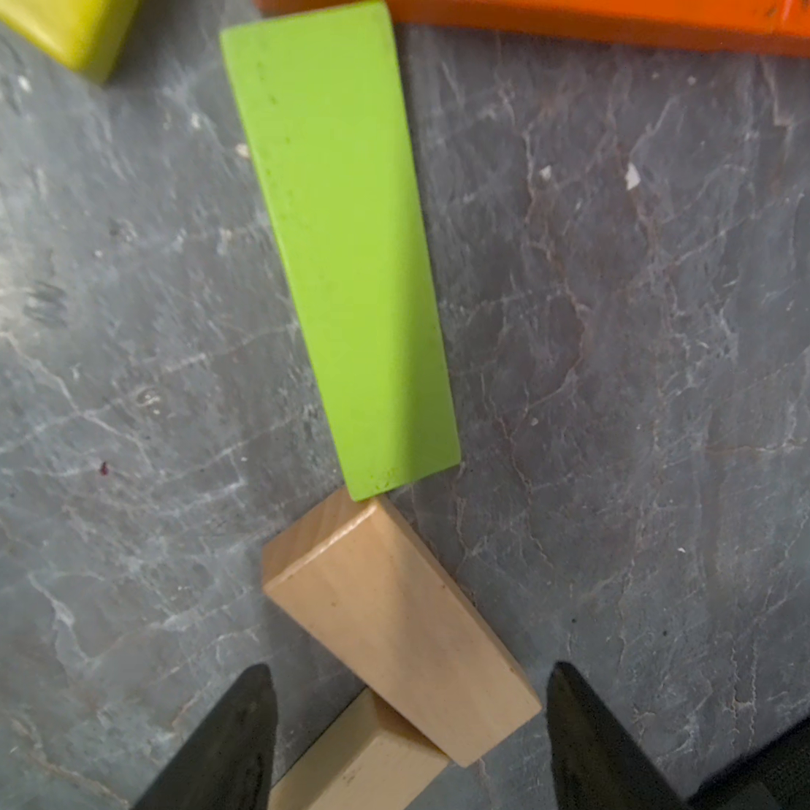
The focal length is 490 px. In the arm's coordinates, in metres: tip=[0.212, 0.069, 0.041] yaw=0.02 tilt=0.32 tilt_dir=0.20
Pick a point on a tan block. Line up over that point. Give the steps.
Tan block: at (396, 631)
Where the gripper would land: (386, 621)
Offset right in the picture: about 0.002 m
Offset up in the picture: about -0.004 m
Picture right, in the arm's axes = (cos(yaw), sin(yaw)) = (cos(0.02), sin(0.02)) = (1.000, 0.020)
Picture up, in the arm's axes = (-sin(yaw), cos(yaw)) = (-0.020, 1.000)
Move = offset right * picture right + offset up * picture up = 0.002 * (1.000, 0.020) + (-0.004) * (-0.020, 1.000) = (0.002, -0.004) m
Goal = tip + move = (0.212, 0.069) + (0.002, -0.004) = (0.214, 0.065) m
Distance to move = sqrt(0.002^2 + (-0.004)^2) = 0.004 m
Lined up before the move (within 0.02 m)? 0.004 < 0.02, so yes
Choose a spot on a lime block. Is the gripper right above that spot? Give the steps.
Lime block: at (343, 242)
Where the gripper would land: (386, 621)
Offset right in the picture: about -0.006 m
Offset up in the picture: about 0.077 m
Picture right, in the arm's axes = (cos(yaw), sin(yaw)) = (cos(0.02), sin(0.02)) = (1.000, 0.020)
Picture up, in the arm's axes = (-sin(yaw), cos(yaw)) = (-0.020, 1.000)
Move = offset right * picture right + offset up * picture up = -0.006 * (1.000, 0.020) + 0.077 * (-0.020, 1.000) = (-0.008, 0.077) m
Goal = tip + move = (0.212, 0.069) + (-0.008, 0.077) = (0.204, 0.146) m
Distance to move = sqrt((-0.008)^2 + 0.077^2) = 0.077 m
Lined up (within 0.02 m)? 0.077 >= 0.02, so no
